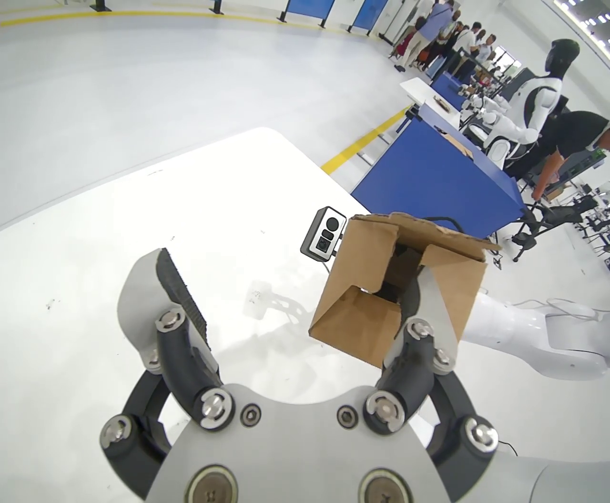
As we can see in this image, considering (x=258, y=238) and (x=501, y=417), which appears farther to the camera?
(x=501, y=417)

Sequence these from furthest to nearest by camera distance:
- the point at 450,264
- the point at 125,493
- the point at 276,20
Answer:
1. the point at 276,20
2. the point at 125,493
3. the point at 450,264

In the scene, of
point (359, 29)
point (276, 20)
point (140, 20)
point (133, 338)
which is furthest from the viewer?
point (359, 29)

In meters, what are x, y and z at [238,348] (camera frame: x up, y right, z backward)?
(-0.134, -0.085, -0.333)

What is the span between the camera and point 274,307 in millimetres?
386

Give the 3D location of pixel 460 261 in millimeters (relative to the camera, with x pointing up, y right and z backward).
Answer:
(-2, 92, -125)

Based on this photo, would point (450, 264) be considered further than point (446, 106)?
No

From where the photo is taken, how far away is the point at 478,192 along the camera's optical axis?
0.920m

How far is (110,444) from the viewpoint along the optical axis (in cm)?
5.9

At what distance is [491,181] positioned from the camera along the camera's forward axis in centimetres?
87.6

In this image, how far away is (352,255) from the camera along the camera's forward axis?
134mm

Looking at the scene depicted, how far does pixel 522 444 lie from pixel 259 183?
2.377 meters

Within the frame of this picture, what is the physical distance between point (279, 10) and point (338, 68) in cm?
131.2

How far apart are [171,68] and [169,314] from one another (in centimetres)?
238.2

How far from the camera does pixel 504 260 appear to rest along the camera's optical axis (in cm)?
240.8

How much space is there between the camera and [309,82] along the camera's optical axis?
8.478ft

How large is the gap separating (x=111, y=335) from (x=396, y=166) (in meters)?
1.162

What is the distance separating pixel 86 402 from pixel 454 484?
13.80 inches

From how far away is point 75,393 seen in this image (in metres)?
0.236

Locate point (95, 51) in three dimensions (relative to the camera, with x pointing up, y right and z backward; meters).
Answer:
(1.479, -1.445, -1.444)

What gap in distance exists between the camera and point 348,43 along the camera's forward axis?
4175mm

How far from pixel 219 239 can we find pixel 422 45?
6.075 metres

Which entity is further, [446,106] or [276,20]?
[276,20]
